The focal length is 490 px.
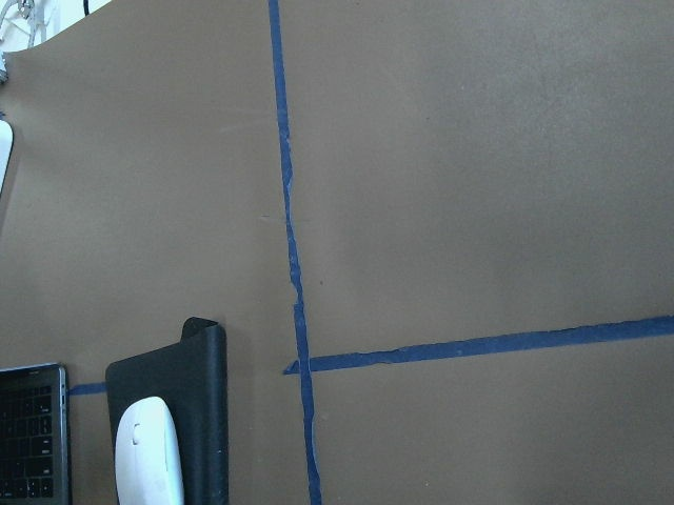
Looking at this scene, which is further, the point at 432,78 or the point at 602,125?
the point at 432,78

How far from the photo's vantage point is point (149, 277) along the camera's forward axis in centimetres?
43.9

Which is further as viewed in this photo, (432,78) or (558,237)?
(432,78)

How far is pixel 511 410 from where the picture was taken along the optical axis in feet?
0.94

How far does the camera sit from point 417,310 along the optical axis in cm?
32.1

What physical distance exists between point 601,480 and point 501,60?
257 millimetres

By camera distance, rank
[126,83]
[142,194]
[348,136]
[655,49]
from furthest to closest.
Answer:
[126,83], [142,194], [348,136], [655,49]

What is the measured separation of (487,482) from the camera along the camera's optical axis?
0.29m

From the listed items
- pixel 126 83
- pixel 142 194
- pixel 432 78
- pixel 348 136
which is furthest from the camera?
pixel 126 83

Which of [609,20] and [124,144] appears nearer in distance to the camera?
[609,20]

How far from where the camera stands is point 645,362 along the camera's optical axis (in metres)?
0.26

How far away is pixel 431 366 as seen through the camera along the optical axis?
0.31 meters

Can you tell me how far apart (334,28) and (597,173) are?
8.84 inches

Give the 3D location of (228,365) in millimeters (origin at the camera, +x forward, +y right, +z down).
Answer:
(385, -87, 91)

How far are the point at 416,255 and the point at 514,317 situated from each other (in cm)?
7.3

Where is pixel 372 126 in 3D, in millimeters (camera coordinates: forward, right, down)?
(355, 25, -91)

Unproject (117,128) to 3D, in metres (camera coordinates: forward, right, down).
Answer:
(0.487, -0.221, -0.122)

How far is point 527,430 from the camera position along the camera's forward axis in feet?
0.92

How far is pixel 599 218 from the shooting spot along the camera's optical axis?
0.28 metres

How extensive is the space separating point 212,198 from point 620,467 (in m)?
0.34

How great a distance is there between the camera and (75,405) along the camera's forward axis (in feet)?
1.51

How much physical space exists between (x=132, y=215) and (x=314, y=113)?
0.678 feet
